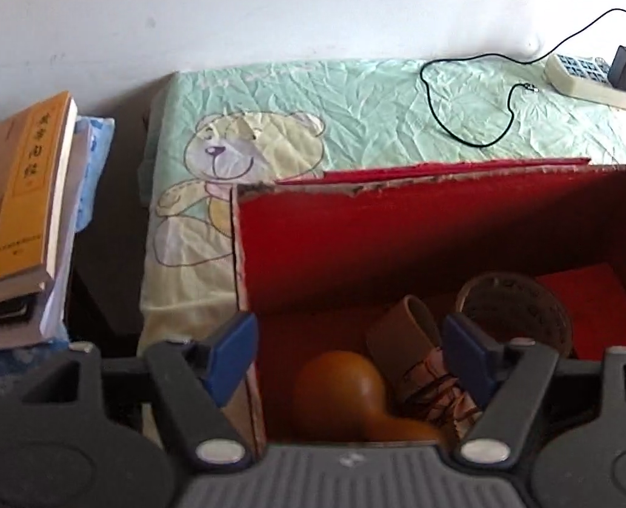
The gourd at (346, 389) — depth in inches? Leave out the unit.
9.2
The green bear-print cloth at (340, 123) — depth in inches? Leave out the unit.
19.7
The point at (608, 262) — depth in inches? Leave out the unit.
12.4
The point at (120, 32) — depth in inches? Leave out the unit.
19.8
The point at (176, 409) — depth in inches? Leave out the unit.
2.9
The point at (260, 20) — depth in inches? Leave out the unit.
21.2
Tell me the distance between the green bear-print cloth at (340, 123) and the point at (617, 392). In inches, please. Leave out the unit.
18.4
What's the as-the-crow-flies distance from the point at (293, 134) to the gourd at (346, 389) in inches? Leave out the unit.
12.7
